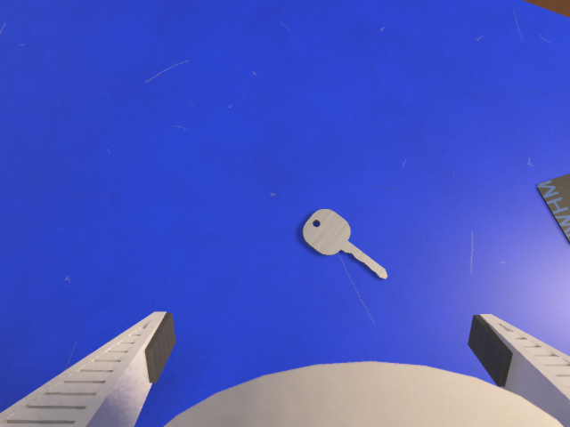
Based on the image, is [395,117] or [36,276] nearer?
[36,276]

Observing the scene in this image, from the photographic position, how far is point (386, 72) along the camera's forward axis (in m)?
0.224

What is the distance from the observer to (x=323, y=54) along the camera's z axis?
0.742 ft

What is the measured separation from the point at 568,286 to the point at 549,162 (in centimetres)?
7.2

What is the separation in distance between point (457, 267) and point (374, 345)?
6.0 centimetres

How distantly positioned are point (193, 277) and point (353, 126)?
12.4 cm

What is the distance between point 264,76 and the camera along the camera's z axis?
21.9cm

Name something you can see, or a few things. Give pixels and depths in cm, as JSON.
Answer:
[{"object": "key", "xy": [336, 238], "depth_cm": 18.4}]

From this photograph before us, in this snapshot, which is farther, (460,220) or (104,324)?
(460,220)

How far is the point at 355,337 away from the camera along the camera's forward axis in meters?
0.171

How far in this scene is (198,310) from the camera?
0.566 feet

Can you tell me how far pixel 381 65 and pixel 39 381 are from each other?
0.822 feet

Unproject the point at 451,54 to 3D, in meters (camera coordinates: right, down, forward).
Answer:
(0.109, -0.103, 0.230)

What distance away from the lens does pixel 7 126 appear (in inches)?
7.88

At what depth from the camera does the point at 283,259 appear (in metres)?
0.182

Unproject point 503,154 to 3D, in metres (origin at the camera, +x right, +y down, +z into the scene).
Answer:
(0.128, -0.035, 0.208)

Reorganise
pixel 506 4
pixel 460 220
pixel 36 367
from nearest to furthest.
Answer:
pixel 36 367
pixel 460 220
pixel 506 4

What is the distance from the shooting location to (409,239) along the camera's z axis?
0.618 feet
